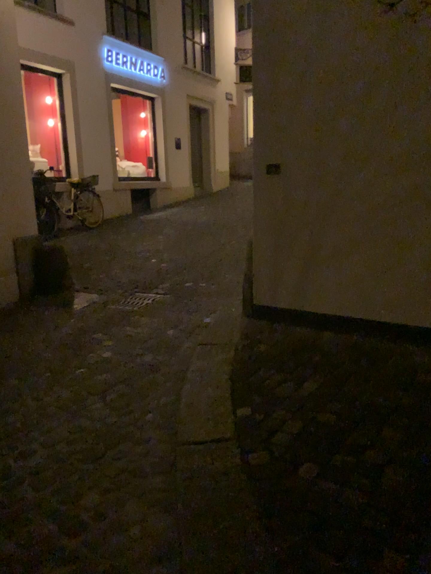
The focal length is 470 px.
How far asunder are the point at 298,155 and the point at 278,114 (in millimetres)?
324

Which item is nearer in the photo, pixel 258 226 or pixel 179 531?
pixel 179 531

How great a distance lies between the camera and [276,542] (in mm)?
1562

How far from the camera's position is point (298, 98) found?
3.28 metres

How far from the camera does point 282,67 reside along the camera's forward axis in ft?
10.7

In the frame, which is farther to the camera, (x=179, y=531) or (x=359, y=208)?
(x=359, y=208)

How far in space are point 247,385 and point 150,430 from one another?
1.96ft

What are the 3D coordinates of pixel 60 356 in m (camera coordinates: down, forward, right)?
(0.55, 3.40, -1.11)

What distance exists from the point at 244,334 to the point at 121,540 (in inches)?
75.5

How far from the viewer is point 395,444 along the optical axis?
2012mm

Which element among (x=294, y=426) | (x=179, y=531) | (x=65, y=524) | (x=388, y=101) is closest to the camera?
(x=179, y=531)

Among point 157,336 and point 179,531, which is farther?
point 157,336

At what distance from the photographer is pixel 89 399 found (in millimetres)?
2729

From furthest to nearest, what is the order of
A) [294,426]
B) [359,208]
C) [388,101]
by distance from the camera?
[359,208], [388,101], [294,426]

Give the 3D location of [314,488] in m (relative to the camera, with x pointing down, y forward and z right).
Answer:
(0.78, 1.77, 0.38)

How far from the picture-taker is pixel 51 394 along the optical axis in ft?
9.25

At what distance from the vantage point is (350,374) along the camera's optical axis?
2.70 m

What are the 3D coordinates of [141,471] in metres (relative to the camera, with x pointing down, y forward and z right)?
(0.84, 2.08, -0.32)

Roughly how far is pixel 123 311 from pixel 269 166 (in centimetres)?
189

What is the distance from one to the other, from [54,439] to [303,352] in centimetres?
158

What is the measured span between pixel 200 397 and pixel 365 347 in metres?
1.18

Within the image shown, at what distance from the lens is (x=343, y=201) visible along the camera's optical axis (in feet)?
10.6

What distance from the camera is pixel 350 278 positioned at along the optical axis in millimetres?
3305
